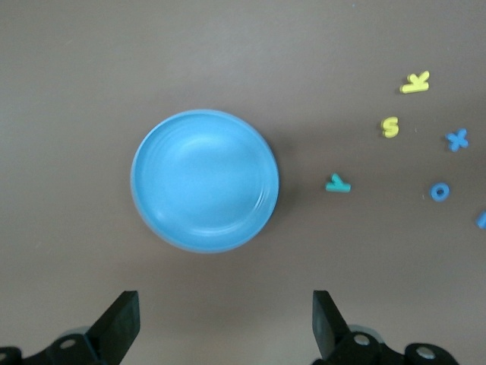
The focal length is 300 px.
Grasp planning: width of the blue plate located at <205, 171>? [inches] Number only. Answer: 7.7
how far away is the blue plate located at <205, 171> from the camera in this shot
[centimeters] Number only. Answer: 40.9
